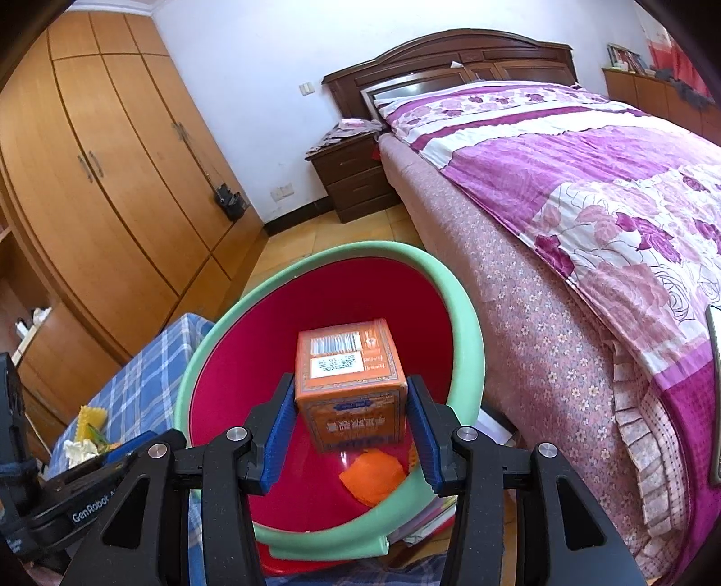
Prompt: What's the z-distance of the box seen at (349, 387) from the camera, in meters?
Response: approx. 0.099 m

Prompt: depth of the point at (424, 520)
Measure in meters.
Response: approx. 0.283 m

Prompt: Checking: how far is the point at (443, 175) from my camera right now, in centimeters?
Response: approx. 64.7 cm

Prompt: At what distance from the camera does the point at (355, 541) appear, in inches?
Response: approx. 4.1 in

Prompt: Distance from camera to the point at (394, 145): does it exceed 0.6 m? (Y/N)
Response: Y

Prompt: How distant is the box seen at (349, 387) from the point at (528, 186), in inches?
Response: approx. 16.5 in

